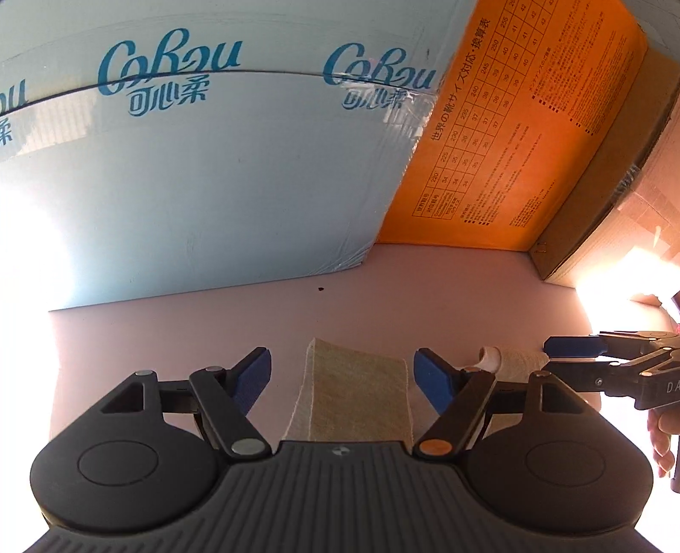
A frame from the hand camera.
Operator: depth from camera for the point at (274, 381)
Report lengths in centimetres. Answer in JSON.
Robot: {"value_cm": 16.4}
Operator: Let me know how far beyond the point at (103, 154) the point at (600, 187) sits along the viewing direction. Report lengths in centimetres. Answer in JSON.
Robot: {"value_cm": 11.8}
Operator: Can you tell how far the point at (487, 513) is from the camera, in centimetres? Answer in JSON.
Robot: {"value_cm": 3.7}
